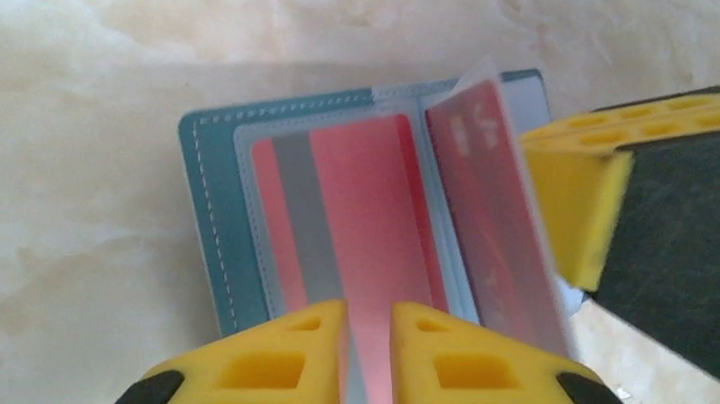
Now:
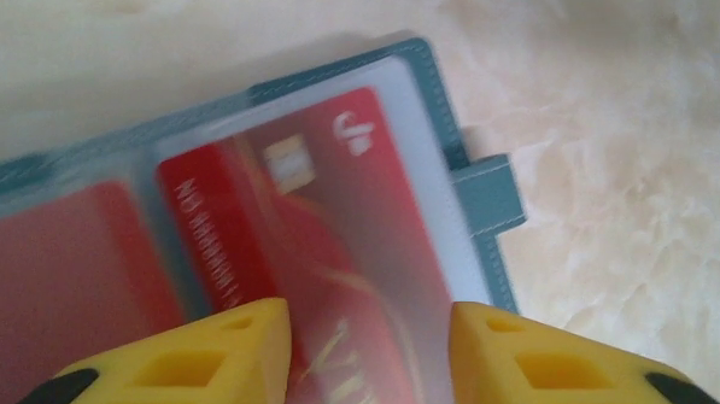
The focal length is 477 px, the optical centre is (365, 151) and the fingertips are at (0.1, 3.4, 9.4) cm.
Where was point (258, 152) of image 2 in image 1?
[448, 120]
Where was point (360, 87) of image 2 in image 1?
[492, 83]
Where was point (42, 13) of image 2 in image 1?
[324, 20]
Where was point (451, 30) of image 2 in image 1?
[537, 61]
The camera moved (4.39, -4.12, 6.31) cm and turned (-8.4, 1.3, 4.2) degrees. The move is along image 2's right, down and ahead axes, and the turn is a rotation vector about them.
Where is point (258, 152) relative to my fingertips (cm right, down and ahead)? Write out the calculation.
In image 1: (448, 120)
Lens distortion: small
Without the rotation = (448, 120) rotated by (8.4, -1.3, -4.2) degrees = (433, 43)
Shift in x = 433 - 258 = 175 px
Pixels from centre = 433 - 365 = 68 px
Depth = (focal length * move right - pixels from centre * move ahead) / shift = (477 * 4.39 - 68 * 6.31) / 175 = (2094.03 - 429.08) / 175 = 1664.95 / 175 = 9.5 cm
Right of the camera = (x - centre x) * depth / focal length = (258 - 365) * 9.5 / 477 = -2.1 cm
Down from the camera = (y - centre y) * depth / focal length = (152 - 151) * 9.5 / 477 = 0.0 cm
From the fingertips = (right, down, depth) - fingertips = (-2.1, 0.0, 9.5) - (0.1, 3.4, 9.4) = (-2.2, -3.4, 0.1) cm
Would the fingertips close on that exact spot? no
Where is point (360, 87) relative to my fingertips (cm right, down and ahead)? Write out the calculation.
In image 1: (492, 83)
Lens distortion: small
Without the rotation = (492, 83) rotated by (8.4, -1.3, -4.2) degrees = (476, 1)
Shift in x = 476 - 360 = 116 px
Pixels from centre = 476 - 365 = 111 px
Depth = (focal length * move right - pixels from centre * move ahead) / shift = (477 * 4.39 - 111 * 6.31) / 116 = (2094.03 - 700.41) / 116 = 1393.62 / 116 = 12.0 cm
Right of the camera = (x - centre x) * depth / focal length = (360 - 365) * 12.0 / 477 = -0.1 cm
Down from the camera = (y - centre y) * depth / focal length = (87 - 151) * 12.0 / 477 = -1.6 cm
From the fingertips = (right, down, depth) - fingertips = (-0.1, -1.6, 12.0) - (0.1, 3.4, 9.4) = (-0.2, -5.0, 2.6) cm
Would the fingertips close on that exact spot? no
